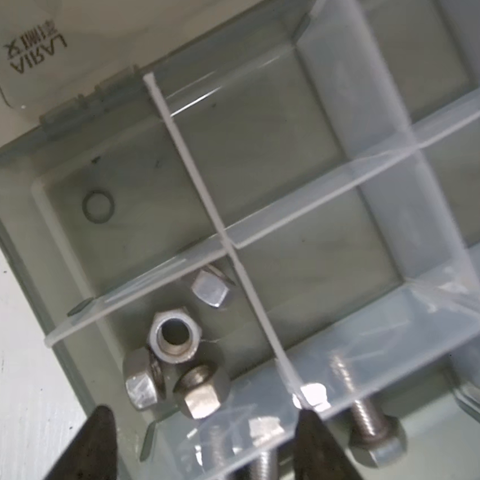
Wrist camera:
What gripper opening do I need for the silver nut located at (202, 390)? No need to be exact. Somewhere near 1 inch.
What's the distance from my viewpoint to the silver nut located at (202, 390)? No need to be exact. 6 inches or so.
